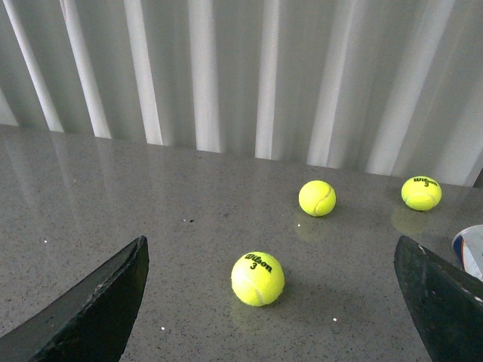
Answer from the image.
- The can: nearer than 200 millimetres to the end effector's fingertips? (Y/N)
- N.
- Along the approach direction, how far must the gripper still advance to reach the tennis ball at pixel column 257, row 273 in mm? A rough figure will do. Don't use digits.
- One hundred eighty-three millimetres.
